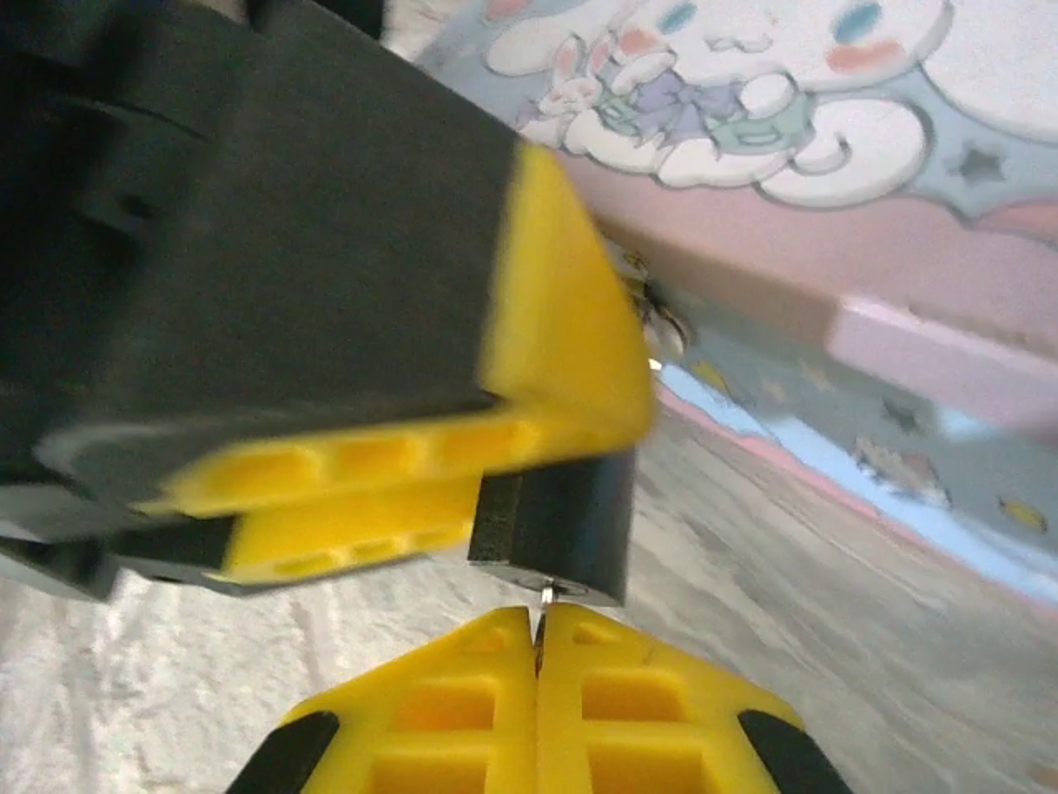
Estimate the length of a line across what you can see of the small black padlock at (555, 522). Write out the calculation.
Real span ≈ 2.3 cm
Opposite edges: (476, 516), (629, 529)
Span in pixels = √((629 - 476)² + (529 - 516)²) = 154 px
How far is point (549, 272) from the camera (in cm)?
7.3
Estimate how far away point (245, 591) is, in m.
0.104
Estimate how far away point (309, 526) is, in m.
0.096
